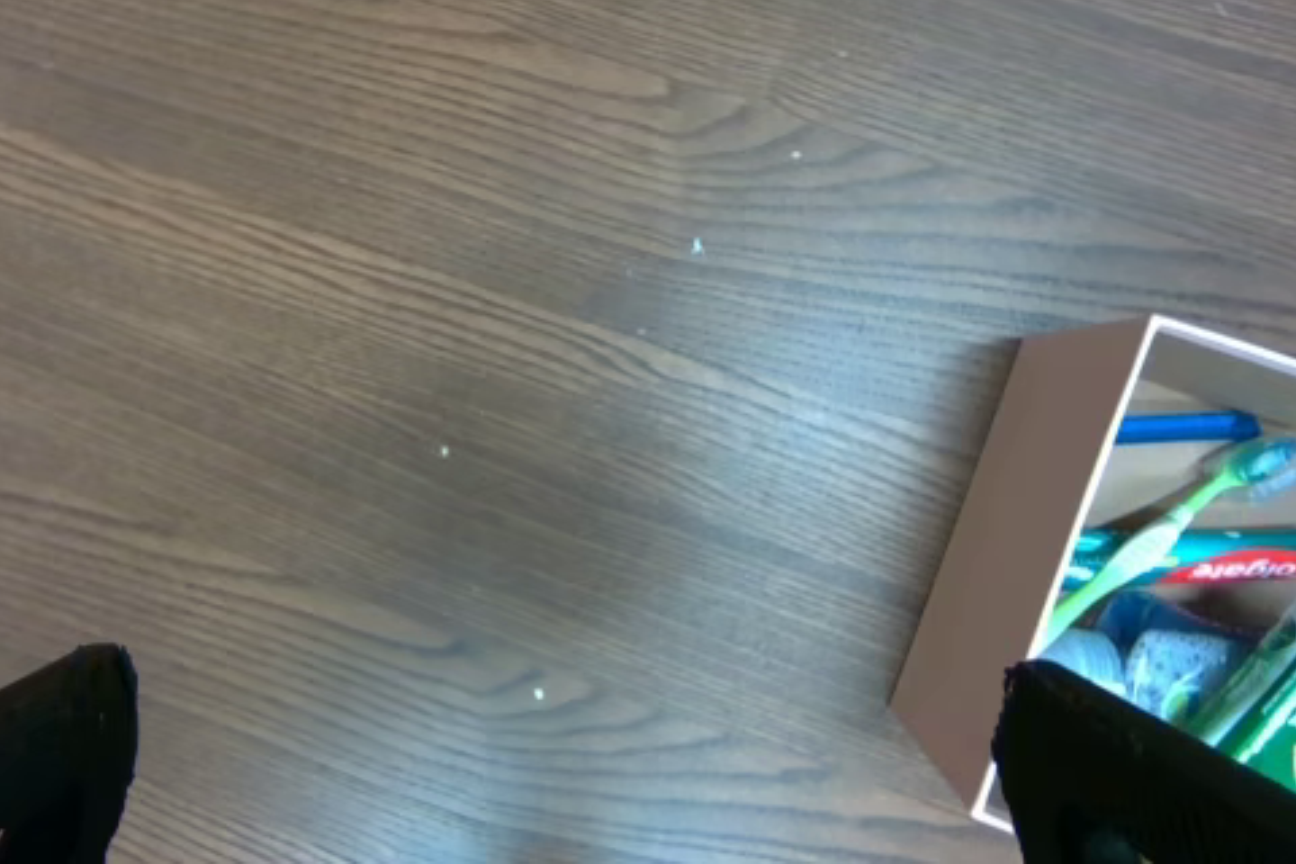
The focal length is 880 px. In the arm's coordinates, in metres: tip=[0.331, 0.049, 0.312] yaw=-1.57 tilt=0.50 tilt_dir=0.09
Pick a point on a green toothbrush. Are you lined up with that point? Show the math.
Green toothbrush: pixel (1259, 463)
Where the gripper would land: (608, 480)
Error right in the image: about 0.283 m
Error up in the image: about 0.012 m
Image right, in the arm's axes = (cos(yaw), sin(yaw)) = (cos(-1.57), sin(-1.57)) = (0.001, -1.000)
Image up, in the arm's axes = (-sin(yaw), cos(yaw)) = (1.000, 0.001)
Move = error right * image right + error up * image up = 0.283 * (0.001, -1.000) + 0.012 * (1.000, 0.001) = (0.012, -0.283) m
New position = tip + move = (0.331, 0.049) + (0.012, -0.283) = (0.343, -0.234) m
Length of the move = sqrt(0.012^2 + (-0.283)^2) = 0.283 m
Lined up (within 0.02 m)? 0.283 >= 0.02, so no
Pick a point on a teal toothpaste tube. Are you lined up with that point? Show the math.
Teal toothpaste tube: pixel (1216, 554)
Where the gripper would land: (608, 480)
Error right in the image: about 0.264 m
Error up in the image: about -0.028 m
Image right, in the arm's axes = (cos(yaw), sin(yaw)) = (cos(-1.57), sin(-1.57)) = (0.001, -1.000)
Image up, in the arm's axes = (-sin(yaw), cos(yaw)) = (1.000, 0.001)
Move = error right * image right + error up * image up = 0.264 * (0.001, -1.000) + (-0.028) * (1.000, 0.001) = (-0.028, -0.264) m
New position = tip + move = (0.331, 0.049) + (-0.028, -0.264) = (0.303, -0.215) m
Length of the move = sqrt((-0.028)^2 + (-0.264)^2) = 0.265 m
Lined up (within 0.02 m)? 0.265 >= 0.02, so no
